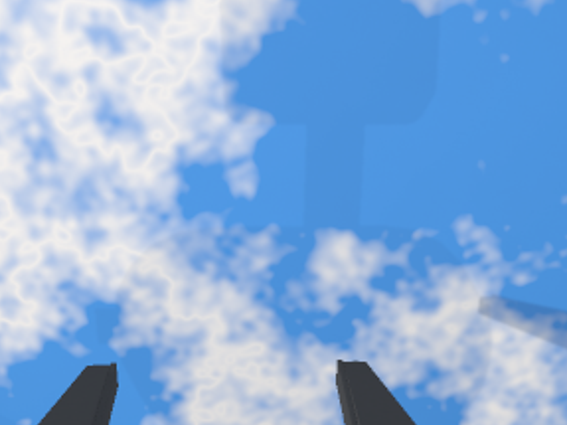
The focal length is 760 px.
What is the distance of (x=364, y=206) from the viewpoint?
20.7 centimetres

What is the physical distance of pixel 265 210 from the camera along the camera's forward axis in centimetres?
20.6

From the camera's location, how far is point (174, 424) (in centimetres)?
22.9

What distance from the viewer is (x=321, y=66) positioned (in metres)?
0.192

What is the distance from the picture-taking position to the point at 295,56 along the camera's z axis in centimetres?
19.1

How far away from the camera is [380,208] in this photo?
0.207 metres

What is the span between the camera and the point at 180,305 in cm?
21.5

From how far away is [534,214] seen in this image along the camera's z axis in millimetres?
210

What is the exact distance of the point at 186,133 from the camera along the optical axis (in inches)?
7.74
